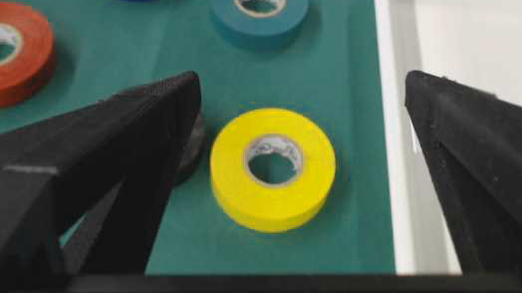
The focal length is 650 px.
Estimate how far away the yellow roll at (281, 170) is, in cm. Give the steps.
Real size ≈ 7.3 cm
Endpoints: (211, 170), (335, 170)
Apparent size = 335 - 211 = 124 px
Distance = focal length × real size / apparent size = 650 × 7.3 / 124 = 38.3 cm
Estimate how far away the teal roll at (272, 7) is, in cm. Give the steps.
Real size ≈ 6.8 cm
Endpoints: (211, 7), (308, 7)
Apparent size = 308 - 211 = 97 px
Distance = focal length × real size / apparent size = 650 × 6.8 / 97 = 45.6 cm
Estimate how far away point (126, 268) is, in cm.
11.5
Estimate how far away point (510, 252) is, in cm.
11.6
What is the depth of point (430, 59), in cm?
47.3
